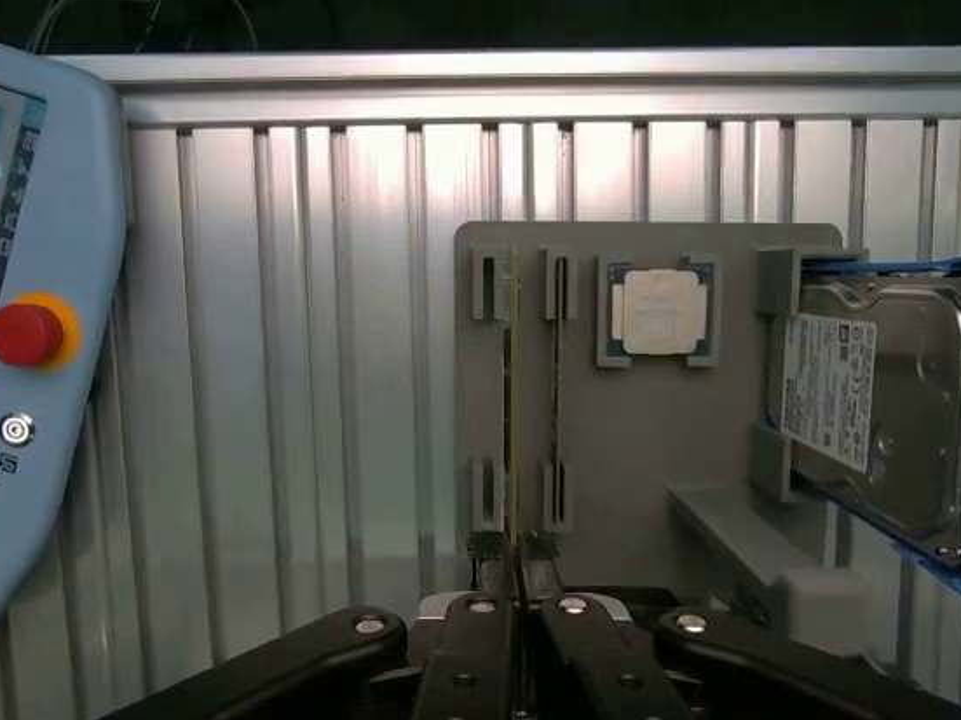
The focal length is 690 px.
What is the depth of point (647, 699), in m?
0.080
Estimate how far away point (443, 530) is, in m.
0.380
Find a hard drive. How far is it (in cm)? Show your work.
Location: (906, 431)
Edges: (899, 274), (899, 541)
Size in pixels = 541 - 274 = 267 px
Real size ≈ 10.2 cm
Distance from the camera = focal length × real size / size in pixels = 690 × 10.2 / 267 = 26.4 cm
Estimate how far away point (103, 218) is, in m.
0.321
